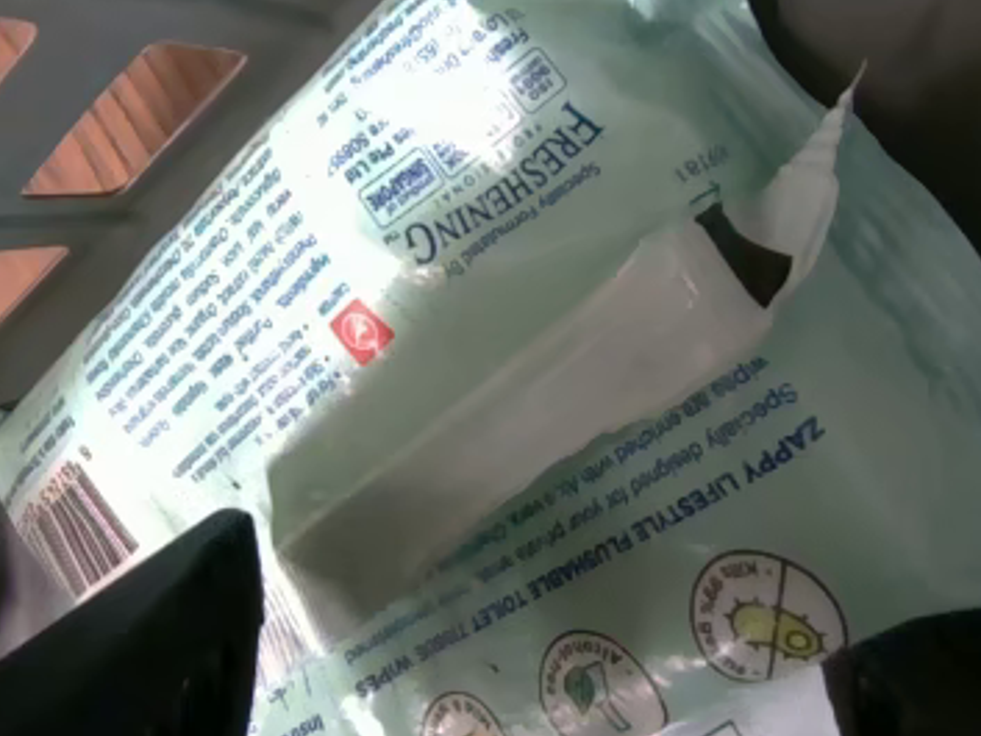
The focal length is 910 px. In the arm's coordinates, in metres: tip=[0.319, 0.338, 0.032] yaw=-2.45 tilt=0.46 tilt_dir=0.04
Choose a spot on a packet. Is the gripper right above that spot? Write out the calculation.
Packet: at (865, 481)
Where the gripper would land: (526, 564)
Error right in the picture: about 0.032 m
Error up in the picture: about 0.017 m
Picture right, in the arm's axes = (cos(yaw), sin(yaw)) = (cos(-2.45), sin(-2.45)) = (-0.770, -0.638)
Picture up, in the arm's axes = (-sin(yaw), cos(yaw)) = (0.638, -0.770)
Move = error right * picture right + error up * picture up = 0.032 * (-0.770, -0.638) + 0.017 * (0.638, -0.770) = (-0.014, -0.034) m
Target = tip + move = (0.319, 0.338) + (-0.014, -0.034) = (0.305, 0.304) m
Distance to move = sqrt((-0.014)^2 + (-0.034)^2) = 0.037 m
Lined up (within 0.02 m)? 0.037 >= 0.02, so no
